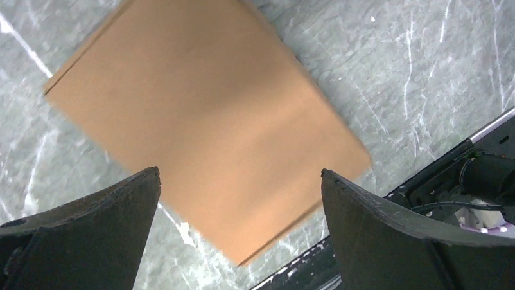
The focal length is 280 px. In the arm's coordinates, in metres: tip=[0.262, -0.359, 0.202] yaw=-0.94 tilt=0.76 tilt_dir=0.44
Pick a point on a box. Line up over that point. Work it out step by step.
Box: at (184, 87)
Where the gripper would land: (221, 140)
Gap right in the picture: about -0.034 m
Gap up in the picture: about 0.050 m
Picture right, in the arm's axes = (cos(yaw), sin(yaw)) = (cos(-0.94), sin(-0.94)) = (0.590, -0.808)
Picture up, in the arm's axes = (-sin(yaw), cos(yaw)) = (0.808, 0.590)
Move = gap right * picture right + gap up * picture up = -0.034 * (0.590, -0.808) + 0.050 * (0.808, 0.590) = (0.020, 0.057) m
New position = tip + move = (0.262, -0.359) + (0.020, 0.057) = (0.282, -0.302) m
Distance to move = sqrt(0.020^2 + 0.057^2) = 0.060 m
Already lined up (within 0.02 m)? 0.060 >= 0.02, so no
